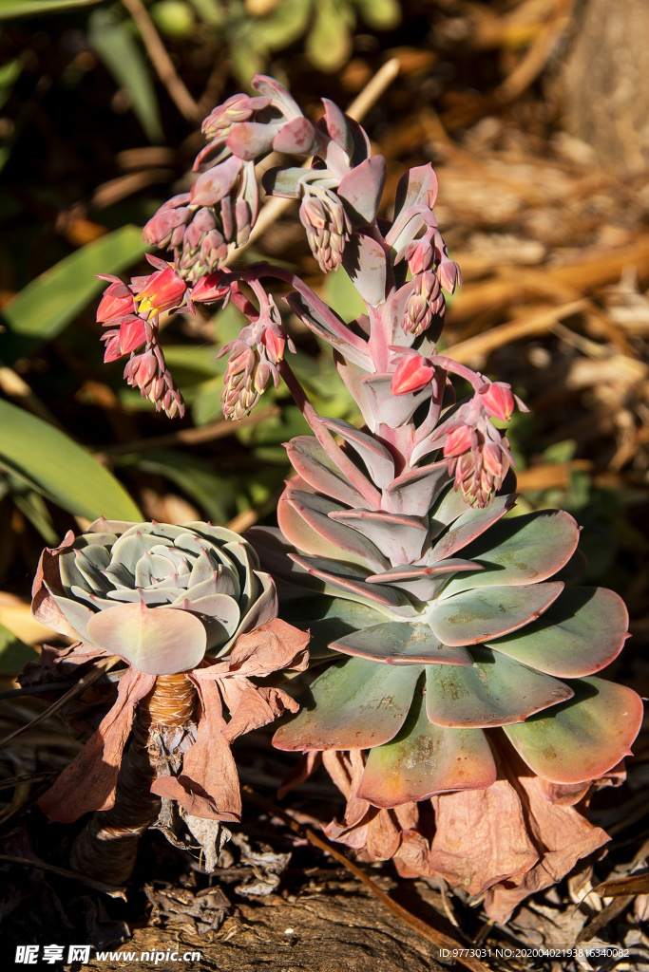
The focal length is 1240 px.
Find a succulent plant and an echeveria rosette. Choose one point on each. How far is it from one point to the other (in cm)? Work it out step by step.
Succulent plant: pixel (163, 680), depth ≈ 49.2 cm
Echeveria rosette: pixel (449, 664), depth ≈ 51.3 cm
Gap across the image ≈ 11.6 cm
Depth gap = 51.3 − 49.2 = 2.1 cm
Distance = √(gap across the image² + depth gap²) = √(11.6² + 2.1²) = 11.8 cm
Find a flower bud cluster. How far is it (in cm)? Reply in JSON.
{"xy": [143, 330], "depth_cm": 45.6}
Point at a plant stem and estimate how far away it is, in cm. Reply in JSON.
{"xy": [136, 780], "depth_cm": 50.1}
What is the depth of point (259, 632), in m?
0.486
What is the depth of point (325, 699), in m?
0.523
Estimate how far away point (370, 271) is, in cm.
47.8
